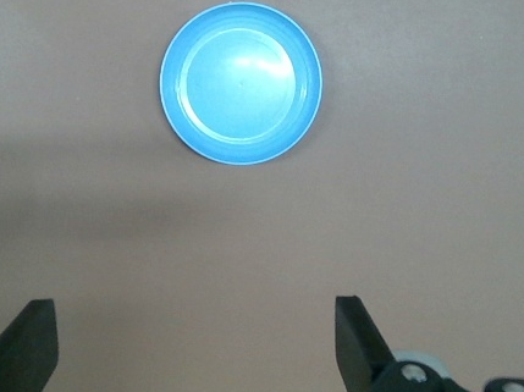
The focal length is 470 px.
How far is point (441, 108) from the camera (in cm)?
59.2
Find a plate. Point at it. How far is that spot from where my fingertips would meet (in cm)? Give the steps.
Where the fingertips would meet: pixel (196, 305), depth ≈ 16.4 cm
Plate: pixel (242, 73), depth ≈ 58.8 cm
Forward = object depth - fingertip depth = 58.8 - 16.4 = 42.4 cm
Right of the fingertips ≈ 2.9 cm
Down from the fingertips ≈ -13.4 cm
Straight-line distance = √(forward² + right² + down²) = √(42.4² + 2.9² + (-13.4)²) = 44.6 cm
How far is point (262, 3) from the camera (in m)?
0.587
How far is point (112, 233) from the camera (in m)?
0.624
